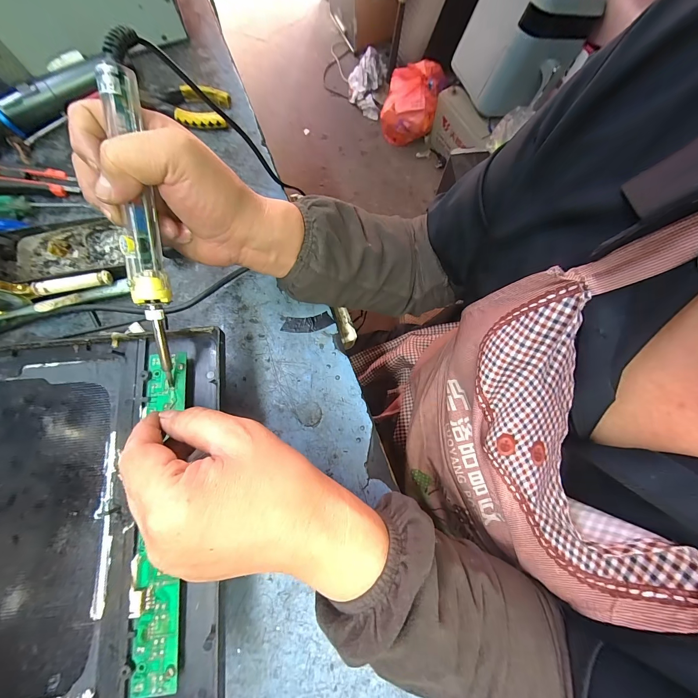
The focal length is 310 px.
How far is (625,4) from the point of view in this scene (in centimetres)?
95.4

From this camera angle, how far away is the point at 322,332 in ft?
1.092

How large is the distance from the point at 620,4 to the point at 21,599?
70.45 inches

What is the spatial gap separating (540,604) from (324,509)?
7.74 inches

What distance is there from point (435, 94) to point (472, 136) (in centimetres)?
24.9

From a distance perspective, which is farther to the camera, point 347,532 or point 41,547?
point 41,547

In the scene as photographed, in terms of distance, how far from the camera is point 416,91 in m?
1.252

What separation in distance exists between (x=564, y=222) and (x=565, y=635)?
0.946ft

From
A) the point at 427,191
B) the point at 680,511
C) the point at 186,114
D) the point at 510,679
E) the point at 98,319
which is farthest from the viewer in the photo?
the point at 427,191

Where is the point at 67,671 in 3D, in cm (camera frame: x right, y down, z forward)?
(-20.1, 23.0, 21.9)

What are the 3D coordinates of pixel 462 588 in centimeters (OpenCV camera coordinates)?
(7.5, 15.8, 20.3)

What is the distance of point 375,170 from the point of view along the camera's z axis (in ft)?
4.486

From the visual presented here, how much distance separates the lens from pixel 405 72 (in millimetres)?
1249

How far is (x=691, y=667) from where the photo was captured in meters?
0.148

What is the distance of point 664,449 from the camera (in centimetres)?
17.0

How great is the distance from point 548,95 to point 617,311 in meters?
1.304

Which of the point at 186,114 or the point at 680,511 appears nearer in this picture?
the point at 680,511

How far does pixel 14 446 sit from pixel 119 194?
0.749 feet

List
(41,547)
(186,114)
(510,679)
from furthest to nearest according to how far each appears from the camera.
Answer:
(186,114) → (41,547) → (510,679)

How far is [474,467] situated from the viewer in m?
0.313

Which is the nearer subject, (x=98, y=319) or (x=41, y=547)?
(x=41, y=547)

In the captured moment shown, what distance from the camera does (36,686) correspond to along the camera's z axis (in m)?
0.217

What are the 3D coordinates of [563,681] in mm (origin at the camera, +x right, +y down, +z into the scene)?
(140, 217, 201)
